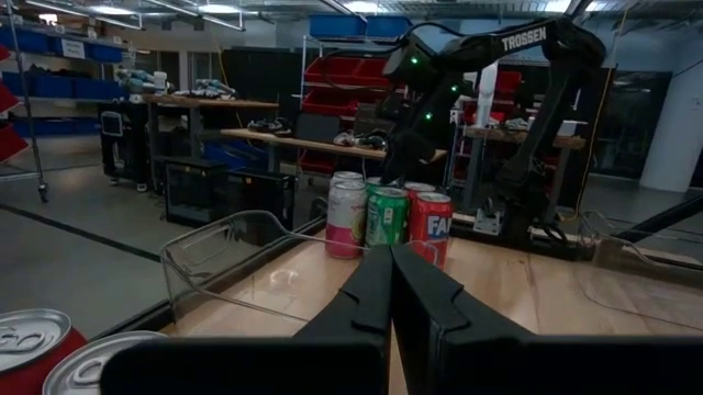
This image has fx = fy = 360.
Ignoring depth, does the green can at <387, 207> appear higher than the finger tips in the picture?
Yes

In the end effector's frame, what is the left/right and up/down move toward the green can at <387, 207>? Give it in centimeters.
Right by 3.9 cm and down by 14.0 cm

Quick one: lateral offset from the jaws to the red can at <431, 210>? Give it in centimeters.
Right by 10.3 cm

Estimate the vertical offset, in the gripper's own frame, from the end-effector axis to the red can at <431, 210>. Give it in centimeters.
Down by 13.8 cm

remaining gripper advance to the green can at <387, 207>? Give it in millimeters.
About 410 mm

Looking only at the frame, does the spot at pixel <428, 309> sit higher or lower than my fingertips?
Lower

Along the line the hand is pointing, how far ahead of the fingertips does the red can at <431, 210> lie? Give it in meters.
About 0.396 m

